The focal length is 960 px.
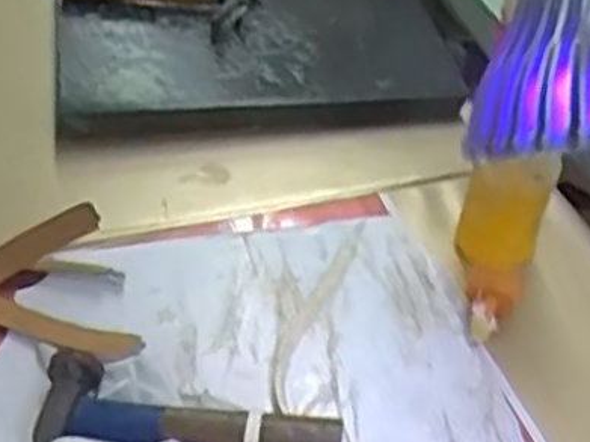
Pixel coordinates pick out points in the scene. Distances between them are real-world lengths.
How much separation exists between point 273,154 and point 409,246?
13.2 cm

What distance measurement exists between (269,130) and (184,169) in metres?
0.07

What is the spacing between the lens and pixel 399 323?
57.7 centimetres

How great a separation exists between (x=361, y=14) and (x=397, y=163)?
0.16 meters

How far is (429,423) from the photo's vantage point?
53.2 cm

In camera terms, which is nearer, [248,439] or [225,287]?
[248,439]

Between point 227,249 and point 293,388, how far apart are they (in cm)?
11.6

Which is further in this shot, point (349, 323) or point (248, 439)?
point (349, 323)

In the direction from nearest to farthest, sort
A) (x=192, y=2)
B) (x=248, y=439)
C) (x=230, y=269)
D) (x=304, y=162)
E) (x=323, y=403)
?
1. (x=248, y=439)
2. (x=323, y=403)
3. (x=230, y=269)
4. (x=304, y=162)
5. (x=192, y=2)

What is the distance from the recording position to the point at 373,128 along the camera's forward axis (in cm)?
71.9

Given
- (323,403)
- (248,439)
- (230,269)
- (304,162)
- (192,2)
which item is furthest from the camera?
(192,2)

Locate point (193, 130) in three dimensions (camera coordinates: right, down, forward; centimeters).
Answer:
(-7.3, -6.5, 70.3)

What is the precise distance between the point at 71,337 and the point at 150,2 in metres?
0.34

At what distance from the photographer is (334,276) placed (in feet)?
2.00

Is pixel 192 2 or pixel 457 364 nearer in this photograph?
pixel 457 364

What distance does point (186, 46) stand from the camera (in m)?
0.75

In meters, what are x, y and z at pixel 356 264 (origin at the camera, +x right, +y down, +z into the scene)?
(0.040, 0.028, 0.619)

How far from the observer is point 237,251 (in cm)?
61.5

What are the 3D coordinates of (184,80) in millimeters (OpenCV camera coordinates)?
(-82, -103, 719)

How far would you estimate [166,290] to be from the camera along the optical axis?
1.910ft

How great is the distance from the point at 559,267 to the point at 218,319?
0.26m

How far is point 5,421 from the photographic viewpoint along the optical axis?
1.658 feet

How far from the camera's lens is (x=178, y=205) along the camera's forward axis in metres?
0.67
